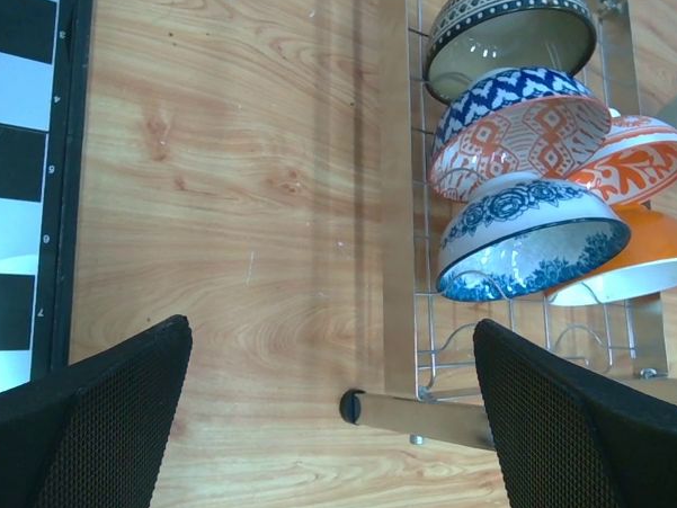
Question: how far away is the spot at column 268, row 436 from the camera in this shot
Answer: 29.6 cm

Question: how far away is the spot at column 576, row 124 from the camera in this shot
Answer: 33.6 cm

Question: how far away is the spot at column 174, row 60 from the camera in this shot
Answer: 30.3 cm

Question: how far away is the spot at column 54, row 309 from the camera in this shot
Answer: 22.8 cm

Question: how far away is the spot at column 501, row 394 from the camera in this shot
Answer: 12.2 cm

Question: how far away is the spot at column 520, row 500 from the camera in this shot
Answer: 11.0 cm

